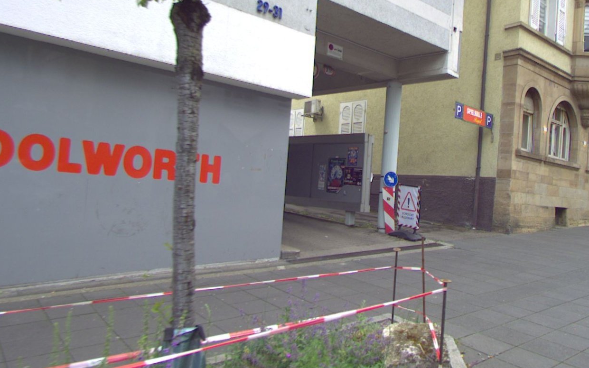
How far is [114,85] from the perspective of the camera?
19.5 ft

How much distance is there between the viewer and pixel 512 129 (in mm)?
11673

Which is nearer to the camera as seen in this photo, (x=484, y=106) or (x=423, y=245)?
(x=423, y=245)

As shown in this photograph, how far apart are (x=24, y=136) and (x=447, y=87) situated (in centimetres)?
1101

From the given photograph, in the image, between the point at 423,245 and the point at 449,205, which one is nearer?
the point at 423,245

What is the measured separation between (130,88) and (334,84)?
6.62 meters

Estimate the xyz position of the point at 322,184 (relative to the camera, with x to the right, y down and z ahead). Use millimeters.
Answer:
(720, 13, 12032)

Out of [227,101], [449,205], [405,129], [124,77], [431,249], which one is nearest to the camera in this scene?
[124,77]

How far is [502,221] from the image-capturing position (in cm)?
1166

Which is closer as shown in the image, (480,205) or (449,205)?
(480,205)

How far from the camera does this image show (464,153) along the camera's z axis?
12.8m

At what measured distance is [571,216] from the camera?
13.6 metres

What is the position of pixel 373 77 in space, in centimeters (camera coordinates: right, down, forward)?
(185, -241, 1087)

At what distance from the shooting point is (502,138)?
1184cm

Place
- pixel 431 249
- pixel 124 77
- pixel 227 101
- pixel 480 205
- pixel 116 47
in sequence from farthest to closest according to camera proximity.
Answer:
pixel 480 205 → pixel 431 249 → pixel 227 101 → pixel 124 77 → pixel 116 47

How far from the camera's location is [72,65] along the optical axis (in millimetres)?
5667

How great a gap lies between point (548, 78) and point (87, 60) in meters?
11.8

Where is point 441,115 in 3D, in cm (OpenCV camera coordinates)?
(431, -194, 1345)

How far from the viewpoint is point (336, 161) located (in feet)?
38.1

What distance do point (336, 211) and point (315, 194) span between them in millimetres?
1969

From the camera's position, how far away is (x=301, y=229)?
33.0 ft

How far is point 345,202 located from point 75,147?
681 cm

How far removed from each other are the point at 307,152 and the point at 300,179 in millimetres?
703
